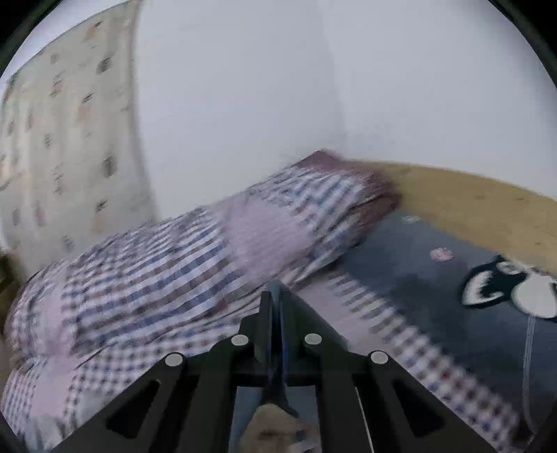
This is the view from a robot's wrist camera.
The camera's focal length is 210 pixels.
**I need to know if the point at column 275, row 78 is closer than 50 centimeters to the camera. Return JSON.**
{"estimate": false}

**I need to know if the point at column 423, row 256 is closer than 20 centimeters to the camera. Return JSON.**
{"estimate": false}

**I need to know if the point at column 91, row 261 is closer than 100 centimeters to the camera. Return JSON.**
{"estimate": true}

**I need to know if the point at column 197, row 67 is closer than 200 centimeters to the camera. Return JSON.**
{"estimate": true}

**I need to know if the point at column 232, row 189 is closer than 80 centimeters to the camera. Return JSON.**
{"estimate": false}

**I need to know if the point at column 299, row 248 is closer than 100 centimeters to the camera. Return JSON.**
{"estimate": true}

